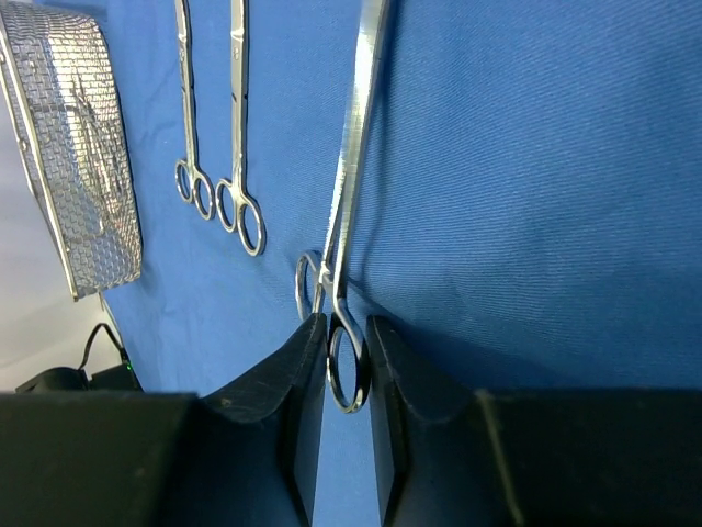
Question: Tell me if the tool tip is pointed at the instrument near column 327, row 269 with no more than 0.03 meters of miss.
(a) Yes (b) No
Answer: a

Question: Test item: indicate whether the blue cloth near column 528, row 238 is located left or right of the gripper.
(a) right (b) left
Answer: a

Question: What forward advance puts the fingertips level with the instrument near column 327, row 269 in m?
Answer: 0.013 meters

